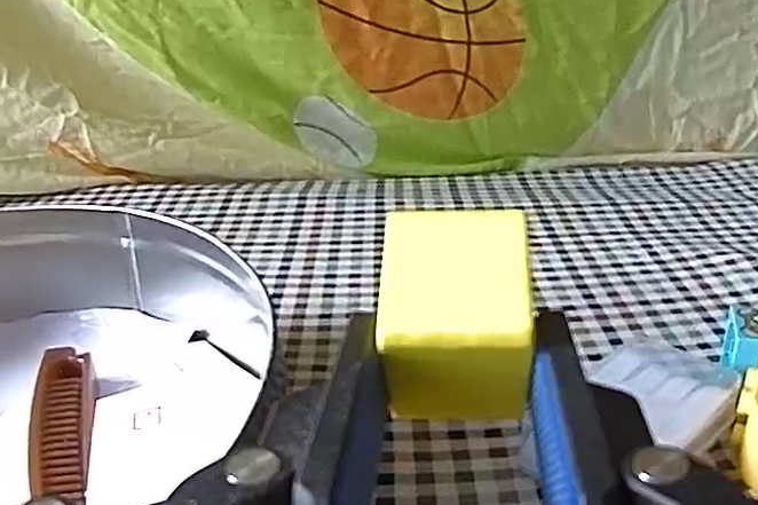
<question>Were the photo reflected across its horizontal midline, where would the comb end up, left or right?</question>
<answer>left</answer>
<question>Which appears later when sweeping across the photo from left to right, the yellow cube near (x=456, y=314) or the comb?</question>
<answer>the yellow cube</answer>
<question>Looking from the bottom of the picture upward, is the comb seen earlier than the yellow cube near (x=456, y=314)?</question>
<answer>yes</answer>
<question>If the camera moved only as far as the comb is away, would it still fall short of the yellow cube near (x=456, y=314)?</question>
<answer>no</answer>
